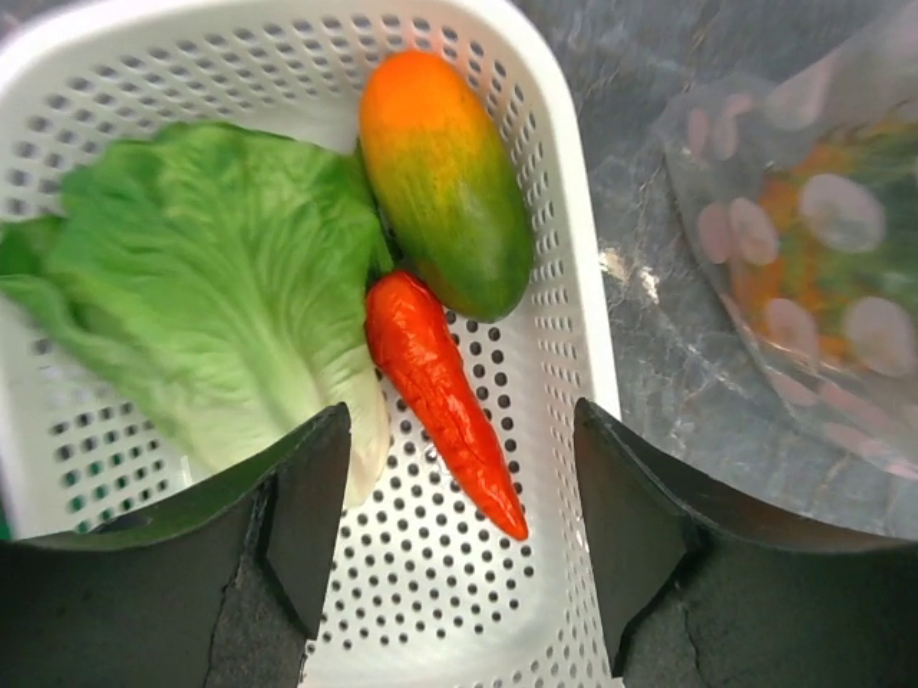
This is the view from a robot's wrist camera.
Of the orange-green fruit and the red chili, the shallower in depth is the orange-green fruit.
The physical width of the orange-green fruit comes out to 59 millimetres.
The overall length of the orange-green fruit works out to 119 millimetres.
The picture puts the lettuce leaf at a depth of 204 millimetres.
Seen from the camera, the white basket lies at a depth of 307 millimetres.
